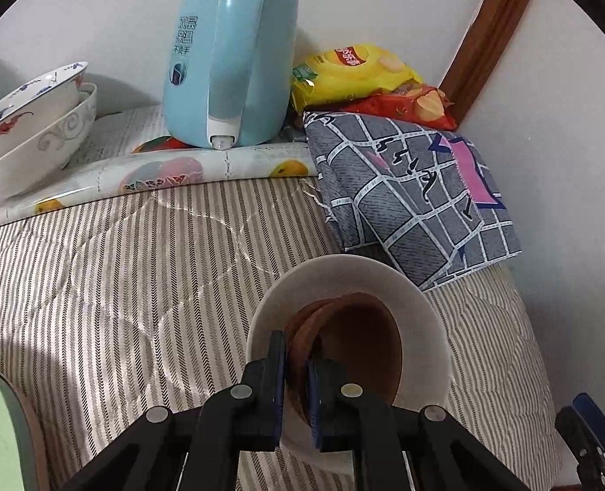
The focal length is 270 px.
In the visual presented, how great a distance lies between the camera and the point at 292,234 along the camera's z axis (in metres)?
0.234

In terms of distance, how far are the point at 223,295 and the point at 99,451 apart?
0.150 metres

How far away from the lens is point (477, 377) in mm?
198

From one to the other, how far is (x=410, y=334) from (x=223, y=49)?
22.5 centimetres

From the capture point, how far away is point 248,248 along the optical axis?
215 millimetres

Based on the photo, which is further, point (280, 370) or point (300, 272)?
point (300, 272)

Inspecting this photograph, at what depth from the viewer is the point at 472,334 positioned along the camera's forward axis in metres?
0.224

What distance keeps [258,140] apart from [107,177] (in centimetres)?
15.7

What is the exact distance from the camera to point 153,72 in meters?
0.278

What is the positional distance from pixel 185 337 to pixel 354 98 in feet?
1.073

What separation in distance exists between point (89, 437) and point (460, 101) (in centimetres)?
70.7

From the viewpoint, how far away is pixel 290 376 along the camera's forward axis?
0.329 feet

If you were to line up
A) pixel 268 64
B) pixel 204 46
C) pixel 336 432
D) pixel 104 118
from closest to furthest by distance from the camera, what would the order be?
pixel 336 432
pixel 204 46
pixel 268 64
pixel 104 118

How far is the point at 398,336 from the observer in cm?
13.1

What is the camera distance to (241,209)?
236mm

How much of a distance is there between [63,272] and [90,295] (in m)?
0.040

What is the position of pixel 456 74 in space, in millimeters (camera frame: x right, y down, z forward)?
(304, -346, 392)

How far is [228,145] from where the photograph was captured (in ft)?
0.785

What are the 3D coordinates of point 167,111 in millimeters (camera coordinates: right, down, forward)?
(-142, -149, 242)

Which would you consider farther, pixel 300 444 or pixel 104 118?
pixel 104 118

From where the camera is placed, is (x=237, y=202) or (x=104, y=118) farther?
(x=104, y=118)

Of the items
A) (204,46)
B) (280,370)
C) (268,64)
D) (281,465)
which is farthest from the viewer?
(268,64)

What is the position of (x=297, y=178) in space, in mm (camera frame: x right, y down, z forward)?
(-5, -70, 277)
